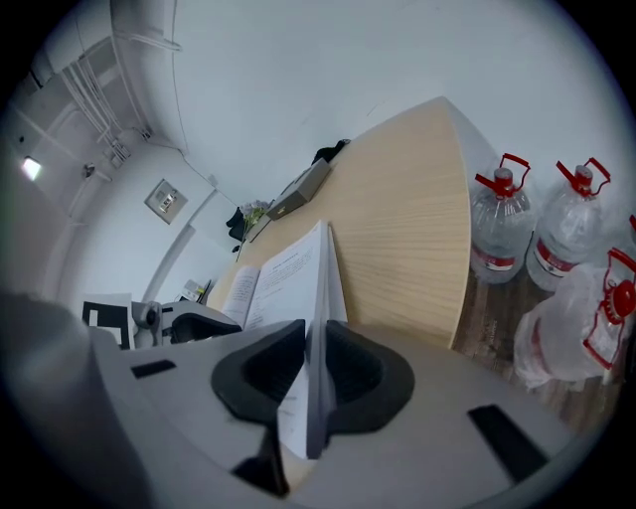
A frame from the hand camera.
which farther the spot at [394, 254] vs the spot at [185, 205]: the spot at [185, 205]
line length the spot at [333, 223] to the spot at [185, 205]: 255.1 centimeters
the spot at [394, 254] to the spot at [299, 284] straight line: 10.9 centimeters
estimated depth of the spot at [299, 284]: 17.6 centimeters
